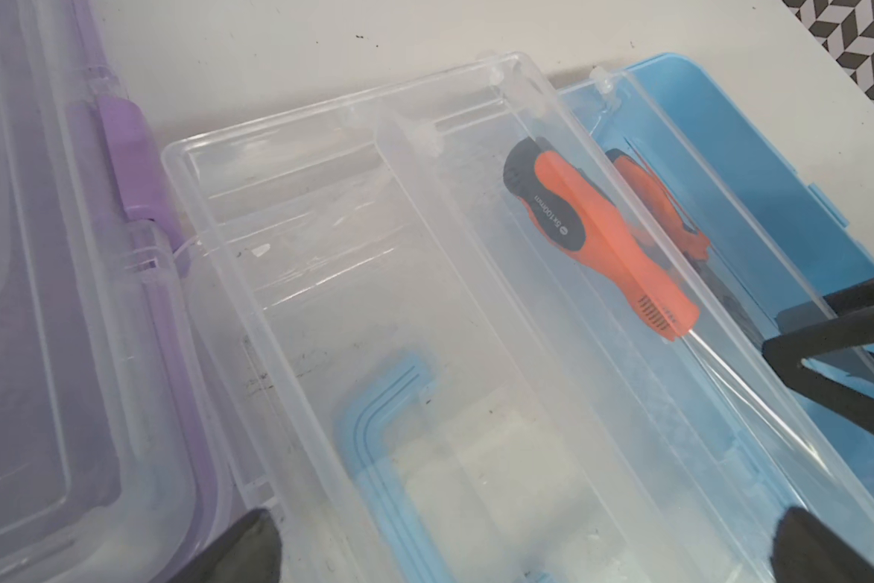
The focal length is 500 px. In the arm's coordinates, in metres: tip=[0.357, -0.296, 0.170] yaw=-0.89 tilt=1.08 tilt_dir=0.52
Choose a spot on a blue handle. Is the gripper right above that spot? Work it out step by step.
Blue handle: at (385, 495)
Where the gripper would land: (386, 548)
Offset right in the picture ≈ -0.001 m
Offset up in the picture ≈ 0.020 m
Picture right, in the arm's axes = (cos(yaw), sin(yaw)) = (cos(-0.89), sin(-0.89)) = (0.629, -0.777)
Picture up, in the arm's axes = (-sin(yaw), cos(yaw)) = (0.777, 0.629)
Move = offset right × picture right + offset up × picture up = -0.001 × (0.629, -0.777) + 0.020 × (0.777, 0.629) = (0.015, 0.013) m
New position = tip + move = (0.357, -0.296) + (0.015, 0.013) = (0.372, -0.283) m
Length of the move = √(0.015² + 0.013²) = 0.01985 m
Lined up (within 0.02 m)? 0.01985 < 0.02, so yes
